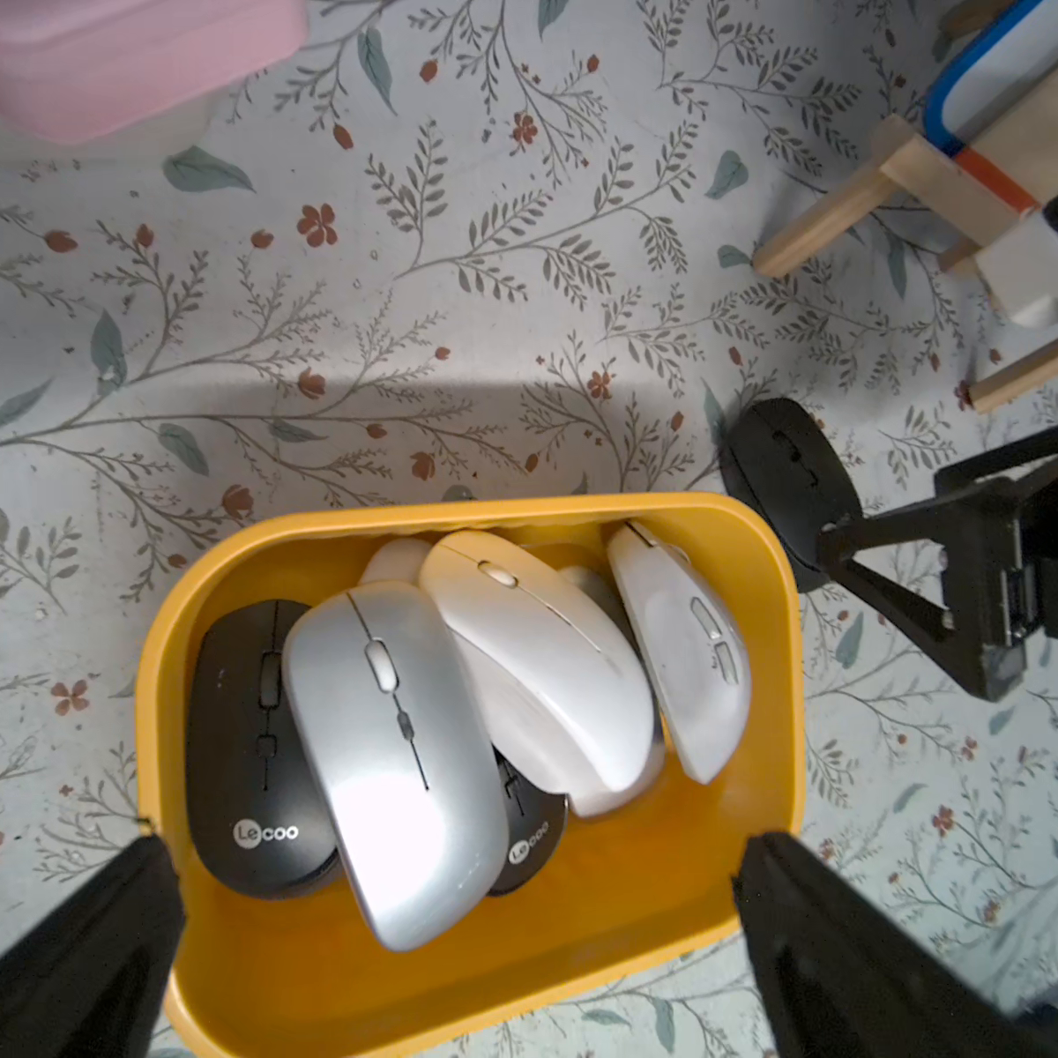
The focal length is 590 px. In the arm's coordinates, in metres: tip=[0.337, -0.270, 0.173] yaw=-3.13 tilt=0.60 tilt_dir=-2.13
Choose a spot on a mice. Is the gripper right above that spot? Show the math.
Mice: at (397, 761)
Where the gripper would land: (353, 719)
Gap right in the image ≈ 0.013 m
Gap up in the image ≈ -0.012 m
Image right, in the arm's axes = (cos(yaw), sin(yaw)) = (cos(-3.13), sin(-3.13)) = (-1.000, -0.012)
Image up, in the arm's axes = (-sin(yaw), cos(yaw)) = (0.012, -1.000)
Move = gap right × image right + gap up × image up = 0.013 × (-1.000, -0.012) + (-0.012) × (0.012, -1.000) = (-0.013, 0.012) m
Goal = tip + move = (0.337, -0.270) + (-0.013, 0.012) = (0.324, -0.258) m
Distance to move = √((-0.013)² + 0.012²) = 0.018 m
Lined up (within 0.02 m)? 0.018 < 0.02, so yes
